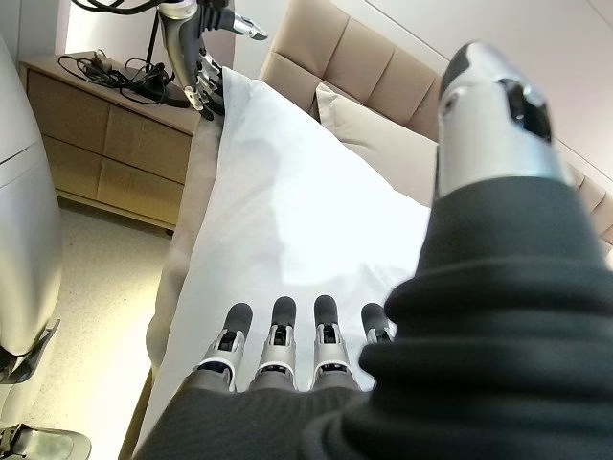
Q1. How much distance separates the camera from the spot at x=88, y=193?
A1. It's about 76.8 centimeters away.

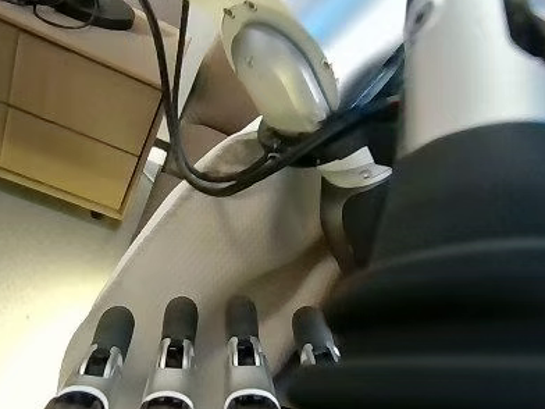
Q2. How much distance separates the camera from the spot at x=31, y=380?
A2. It's about 53.9 centimeters away.

